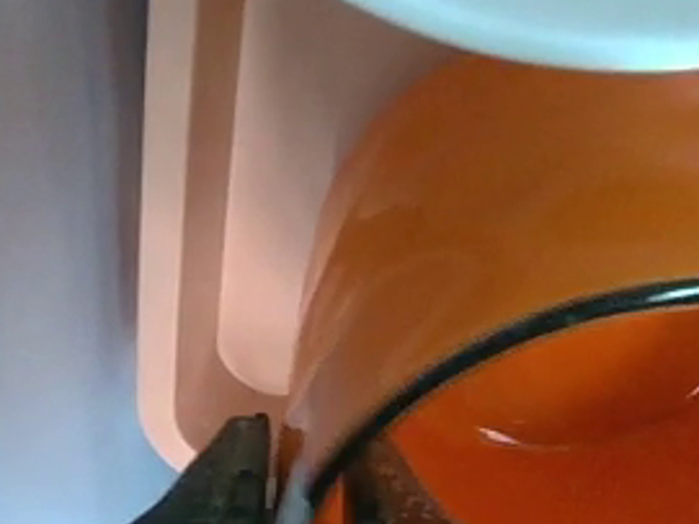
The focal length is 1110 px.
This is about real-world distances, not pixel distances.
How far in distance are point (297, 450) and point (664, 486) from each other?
0.081 m

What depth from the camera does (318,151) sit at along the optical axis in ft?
0.637

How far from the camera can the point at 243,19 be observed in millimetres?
181

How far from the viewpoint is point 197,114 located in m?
0.177

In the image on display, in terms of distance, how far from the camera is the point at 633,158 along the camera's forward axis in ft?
0.414

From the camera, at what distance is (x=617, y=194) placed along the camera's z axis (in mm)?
118

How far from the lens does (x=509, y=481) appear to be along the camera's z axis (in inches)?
7.25

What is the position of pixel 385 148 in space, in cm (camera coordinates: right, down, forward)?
(0.5, -1.7, 17.1)

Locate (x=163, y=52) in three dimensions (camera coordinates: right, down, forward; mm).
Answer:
(-28, -31, 168)

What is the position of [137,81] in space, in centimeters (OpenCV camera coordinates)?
(-3.8, -3.2, 19.9)

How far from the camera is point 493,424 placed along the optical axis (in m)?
0.191

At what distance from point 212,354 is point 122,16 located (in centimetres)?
6.7

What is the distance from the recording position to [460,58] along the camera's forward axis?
0.603ft

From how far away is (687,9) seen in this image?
0.075 meters
